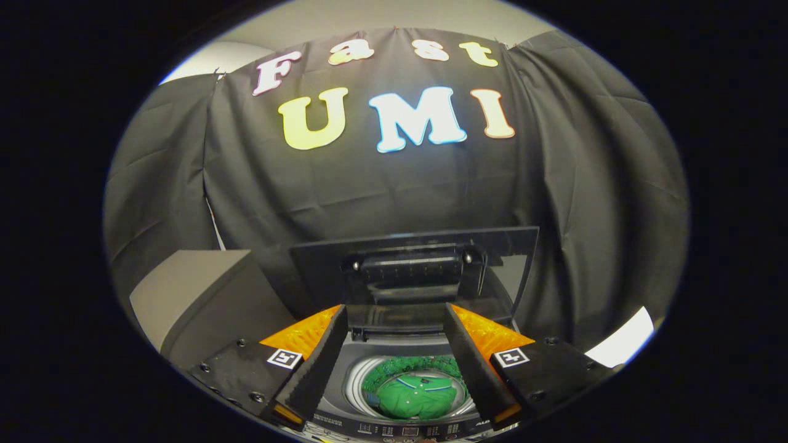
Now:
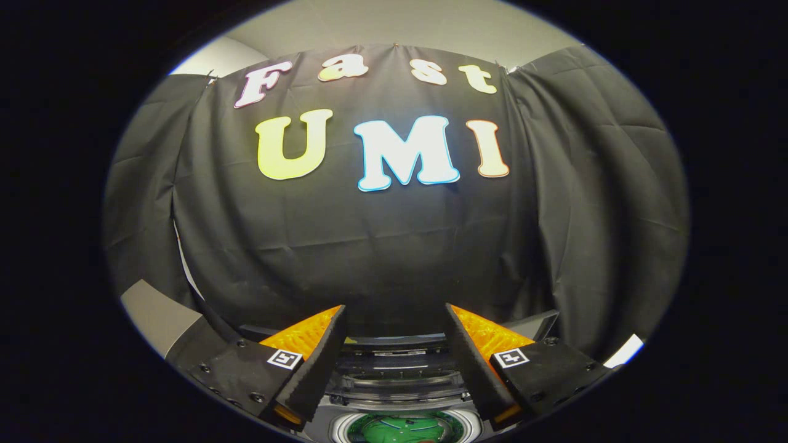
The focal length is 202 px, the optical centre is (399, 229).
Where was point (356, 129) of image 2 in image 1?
[370, 102]
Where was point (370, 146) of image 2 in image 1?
[385, 115]
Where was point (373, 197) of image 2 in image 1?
[391, 157]
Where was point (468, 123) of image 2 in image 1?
[472, 92]
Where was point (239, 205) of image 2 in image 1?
[270, 175]
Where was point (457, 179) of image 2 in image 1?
[465, 139]
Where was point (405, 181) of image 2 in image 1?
[418, 142]
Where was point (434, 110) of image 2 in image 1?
[440, 82]
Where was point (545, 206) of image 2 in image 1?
[549, 164]
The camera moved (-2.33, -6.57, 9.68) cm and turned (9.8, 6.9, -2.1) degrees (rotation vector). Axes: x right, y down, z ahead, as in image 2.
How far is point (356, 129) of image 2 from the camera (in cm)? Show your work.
Same point in image 1: (370, 102)
Lens distortion: too large to triangulate
Depth ≈ 62.7 cm
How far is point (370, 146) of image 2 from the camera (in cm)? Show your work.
Same point in image 1: (385, 115)
Lens distortion: too large to triangulate
Depth ≈ 63.6 cm
